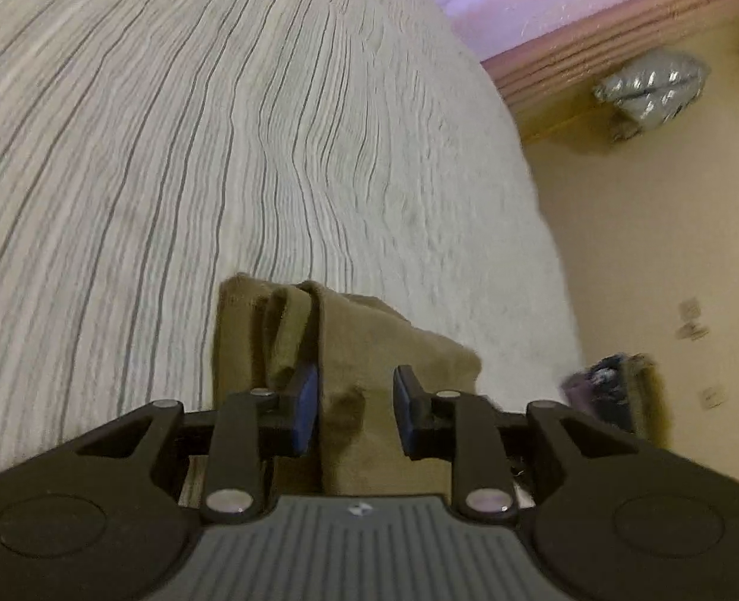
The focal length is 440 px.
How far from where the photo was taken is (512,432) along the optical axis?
0.09 meters

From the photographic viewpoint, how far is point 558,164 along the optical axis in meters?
2.20

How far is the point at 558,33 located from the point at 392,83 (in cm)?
167.7

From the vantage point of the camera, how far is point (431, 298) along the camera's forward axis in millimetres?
410

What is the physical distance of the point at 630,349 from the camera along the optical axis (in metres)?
1.69

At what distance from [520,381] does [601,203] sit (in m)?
1.82

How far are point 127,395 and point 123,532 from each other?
99 millimetres

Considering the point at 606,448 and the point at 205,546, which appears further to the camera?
the point at 606,448

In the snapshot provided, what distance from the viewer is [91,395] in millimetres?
123

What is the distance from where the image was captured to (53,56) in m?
0.13

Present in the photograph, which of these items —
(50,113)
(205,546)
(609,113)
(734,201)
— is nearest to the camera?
(205,546)

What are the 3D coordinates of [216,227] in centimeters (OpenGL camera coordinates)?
(-7.4, 3.4, -20.2)

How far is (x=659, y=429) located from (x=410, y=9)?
3.352 feet

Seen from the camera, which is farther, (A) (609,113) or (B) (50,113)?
(A) (609,113)

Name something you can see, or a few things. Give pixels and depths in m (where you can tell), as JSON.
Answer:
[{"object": "folded olive-green garment", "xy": [369, 363]}, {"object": "striped grey bedspread", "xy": [131, 155], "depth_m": 0.167}]

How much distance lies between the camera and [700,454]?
1.33 metres

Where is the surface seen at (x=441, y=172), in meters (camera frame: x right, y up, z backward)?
(0.097, 0.170, -0.565)

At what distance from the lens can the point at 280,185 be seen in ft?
0.89
